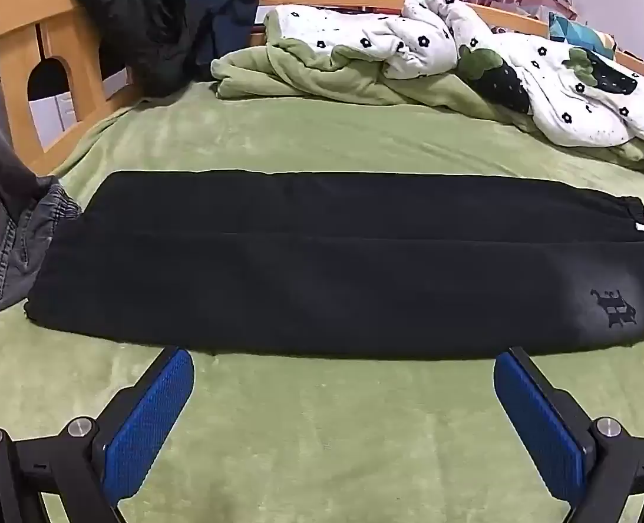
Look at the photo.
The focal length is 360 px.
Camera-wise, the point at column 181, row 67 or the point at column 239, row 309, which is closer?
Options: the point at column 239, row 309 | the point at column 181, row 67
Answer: the point at column 239, row 309
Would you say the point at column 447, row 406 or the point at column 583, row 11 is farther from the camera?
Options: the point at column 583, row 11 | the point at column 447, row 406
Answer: the point at column 583, row 11
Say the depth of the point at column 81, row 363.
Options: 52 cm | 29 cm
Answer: 29 cm
